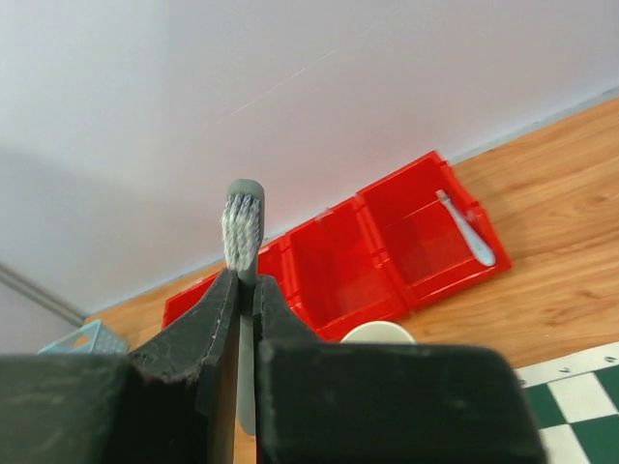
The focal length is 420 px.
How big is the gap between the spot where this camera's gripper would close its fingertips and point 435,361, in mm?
118

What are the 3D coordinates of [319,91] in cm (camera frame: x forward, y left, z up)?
(59.7, -1.3, 20.1)

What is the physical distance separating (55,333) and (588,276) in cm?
103.9

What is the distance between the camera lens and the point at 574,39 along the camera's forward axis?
554 millimetres

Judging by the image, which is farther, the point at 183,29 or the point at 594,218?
the point at 183,29

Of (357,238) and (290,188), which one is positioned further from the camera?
(290,188)

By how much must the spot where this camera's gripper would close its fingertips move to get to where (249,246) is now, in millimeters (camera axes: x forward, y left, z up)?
(-33, -5, 13)

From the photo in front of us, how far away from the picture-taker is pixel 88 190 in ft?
2.363

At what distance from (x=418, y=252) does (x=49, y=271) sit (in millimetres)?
794

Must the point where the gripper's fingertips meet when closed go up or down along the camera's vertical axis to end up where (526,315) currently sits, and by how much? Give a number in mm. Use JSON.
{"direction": "down", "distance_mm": 70}

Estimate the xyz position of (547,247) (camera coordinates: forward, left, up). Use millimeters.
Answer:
(492, -264, -18)

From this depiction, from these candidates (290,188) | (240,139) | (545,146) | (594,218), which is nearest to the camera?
(594,218)

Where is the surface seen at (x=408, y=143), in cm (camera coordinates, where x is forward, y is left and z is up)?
(66.0, -15.1, 13.7)

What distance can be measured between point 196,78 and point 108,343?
0.515 metres

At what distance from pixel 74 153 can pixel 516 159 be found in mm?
683

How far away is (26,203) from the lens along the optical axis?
74.3 cm

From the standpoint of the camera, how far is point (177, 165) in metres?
0.685

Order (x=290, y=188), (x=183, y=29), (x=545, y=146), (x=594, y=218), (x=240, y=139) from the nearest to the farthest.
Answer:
1. (x=594, y=218)
2. (x=183, y=29)
3. (x=545, y=146)
4. (x=240, y=139)
5. (x=290, y=188)

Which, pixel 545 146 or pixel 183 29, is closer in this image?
pixel 183 29

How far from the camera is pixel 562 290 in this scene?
454mm

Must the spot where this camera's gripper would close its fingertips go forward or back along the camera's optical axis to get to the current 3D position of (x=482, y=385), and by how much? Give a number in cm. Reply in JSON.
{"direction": "back", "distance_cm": 11.4}

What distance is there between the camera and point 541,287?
467 mm

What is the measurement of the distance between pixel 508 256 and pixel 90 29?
593 millimetres

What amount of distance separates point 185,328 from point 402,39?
0.554 metres

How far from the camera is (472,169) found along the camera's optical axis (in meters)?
0.623

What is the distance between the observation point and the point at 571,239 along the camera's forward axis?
484 millimetres

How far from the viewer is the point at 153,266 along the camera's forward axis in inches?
34.04
